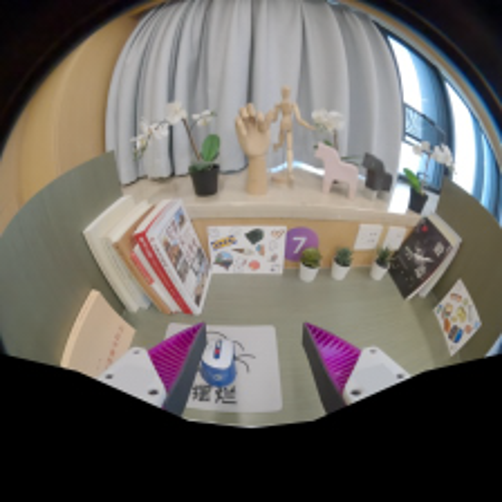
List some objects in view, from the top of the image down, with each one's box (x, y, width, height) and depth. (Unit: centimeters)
- wooden mannequin figure: [267, 87, 49, 95]; 45.8 cm
- white orchid plant: [130, 101, 90, 72]; 33.6 cm
- wooden hand model: [235, 103, 36, 92]; 41.8 cm
- white orchid plant: [312, 110, 33, 38]; 45.9 cm
- pink horse figurine: [316, 141, 43, 58]; 49.1 cm
- book: [83, 195, 67, 117]; 37.6 cm
- book: [134, 199, 77, 117]; 38.5 cm
- book: [105, 202, 65, 112]; 32.5 cm
- purple round sign: [285, 226, 33, 36]; 53.2 cm
- sticker sheet: [208, 226, 79, 47]; 54.4 cm
- book: [130, 244, 52, 70]; 35.3 cm
- small potted plant: [332, 247, 20, 33]; 52.8 cm
- small potted plant: [300, 247, 23, 35]; 52.0 cm
- small potted plant: [370, 247, 22, 33]; 51.9 cm
- blue and white computer mouse: [199, 338, 36, 50]; 31.3 cm

